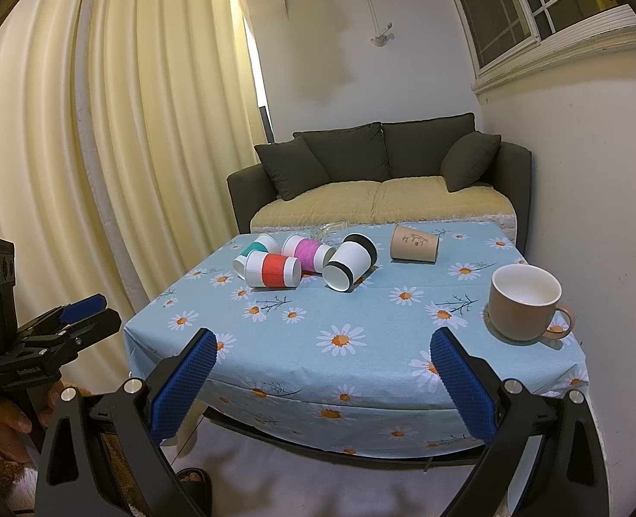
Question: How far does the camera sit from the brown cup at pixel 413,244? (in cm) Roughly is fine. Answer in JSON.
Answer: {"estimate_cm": 46}

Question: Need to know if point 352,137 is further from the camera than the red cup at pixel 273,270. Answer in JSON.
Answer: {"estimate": true}

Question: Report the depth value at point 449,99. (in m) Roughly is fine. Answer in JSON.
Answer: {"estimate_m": 1.22}

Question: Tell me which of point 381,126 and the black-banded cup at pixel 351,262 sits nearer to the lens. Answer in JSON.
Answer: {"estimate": "black-banded cup at pixel 351,262"}

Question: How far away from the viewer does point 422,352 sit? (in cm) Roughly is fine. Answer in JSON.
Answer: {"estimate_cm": 29}

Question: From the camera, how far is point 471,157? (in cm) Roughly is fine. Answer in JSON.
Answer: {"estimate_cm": 92}

